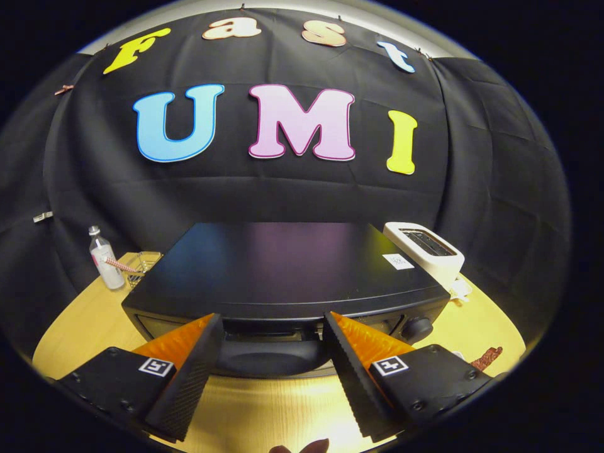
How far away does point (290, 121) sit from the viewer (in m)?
0.574

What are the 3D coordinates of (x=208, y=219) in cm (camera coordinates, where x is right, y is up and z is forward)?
(-30.2, 2.7, 62.3)

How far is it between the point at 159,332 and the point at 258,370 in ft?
0.355

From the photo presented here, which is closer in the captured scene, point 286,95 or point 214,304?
point 214,304

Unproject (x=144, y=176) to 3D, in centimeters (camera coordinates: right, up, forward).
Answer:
(-50.4, 19.8, 51.0)

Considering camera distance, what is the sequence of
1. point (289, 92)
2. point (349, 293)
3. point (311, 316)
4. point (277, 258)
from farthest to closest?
point (289, 92) → point (277, 258) → point (349, 293) → point (311, 316)

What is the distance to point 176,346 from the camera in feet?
0.252

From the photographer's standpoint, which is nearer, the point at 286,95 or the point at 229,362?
the point at 229,362

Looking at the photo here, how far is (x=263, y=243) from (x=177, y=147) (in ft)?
1.723

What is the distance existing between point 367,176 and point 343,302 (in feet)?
2.091

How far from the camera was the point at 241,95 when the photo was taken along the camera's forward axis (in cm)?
50.6

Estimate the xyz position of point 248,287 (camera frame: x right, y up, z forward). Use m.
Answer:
(-0.046, -0.062, 0.172)

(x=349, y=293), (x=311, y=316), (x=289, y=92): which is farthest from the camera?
(x=289, y=92)

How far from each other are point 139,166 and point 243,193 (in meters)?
0.380

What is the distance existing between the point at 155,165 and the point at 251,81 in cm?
44.6

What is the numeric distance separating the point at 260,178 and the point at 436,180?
784mm

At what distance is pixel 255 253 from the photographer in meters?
0.231

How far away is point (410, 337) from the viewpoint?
0.165 metres

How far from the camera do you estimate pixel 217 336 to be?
109 millimetres

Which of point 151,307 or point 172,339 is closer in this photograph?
point 172,339

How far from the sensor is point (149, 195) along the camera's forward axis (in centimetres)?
53.6

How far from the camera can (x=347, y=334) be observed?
0.107 m

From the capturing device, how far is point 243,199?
63.0 centimetres
